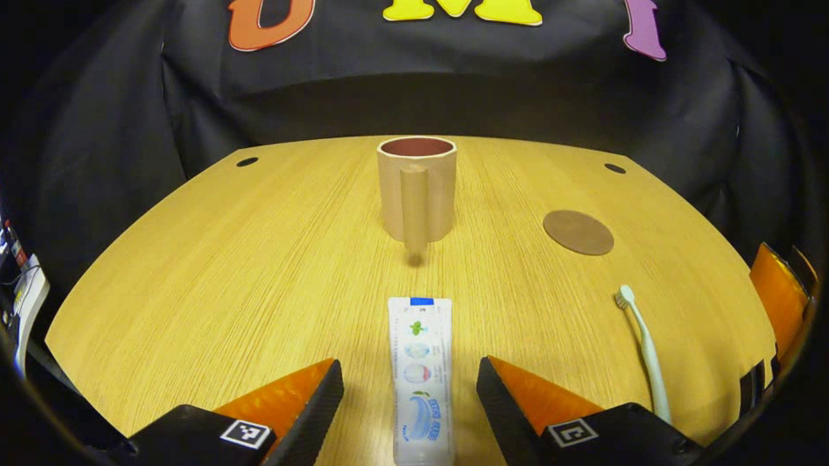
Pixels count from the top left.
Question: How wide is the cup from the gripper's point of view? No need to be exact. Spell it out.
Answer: seven centimetres

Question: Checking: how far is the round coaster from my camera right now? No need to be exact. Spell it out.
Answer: twenty-nine centimetres

